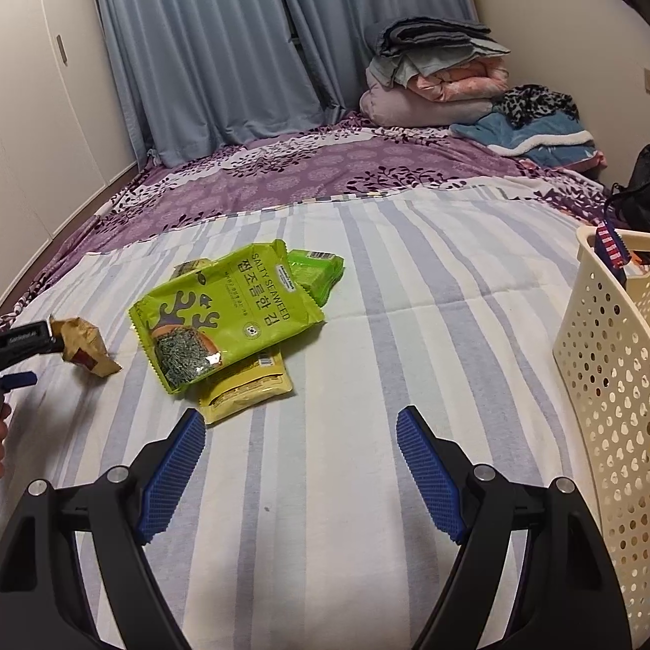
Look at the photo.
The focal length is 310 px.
Question: If you moved each item into the custom-cut foam slot meant for the other, which would drop in easily, the green seaweed bag at (222, 315) or the yellow pouch at (247, 393)?
Answer: the yellow pouch

Question: In a smallest-to-largest lineup, would putting the yellow pouch at (247, 393) before the green seaweed bag at (222, 315) be a mistake?
Answer: no

Question: If the image were mistakenly rotated 180 degrees, which side of centre would the green seaweed bag at (222, 315) land on, left or right?
Answer: right

